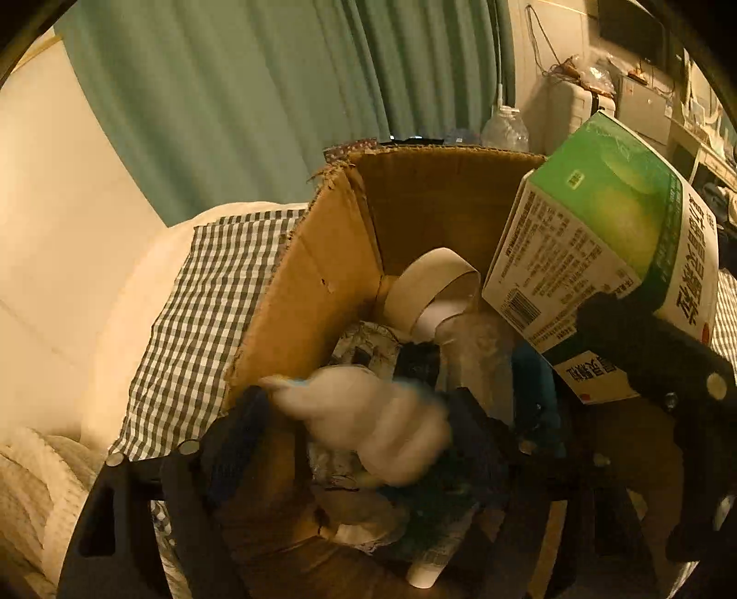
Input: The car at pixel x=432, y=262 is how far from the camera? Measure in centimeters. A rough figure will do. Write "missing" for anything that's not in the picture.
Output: missing
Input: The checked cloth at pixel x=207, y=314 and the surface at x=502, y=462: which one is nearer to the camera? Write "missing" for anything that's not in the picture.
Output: The surface at x=502, y=462.
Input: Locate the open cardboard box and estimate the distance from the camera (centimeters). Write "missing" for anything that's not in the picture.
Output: x=318, y=277, 17 cm
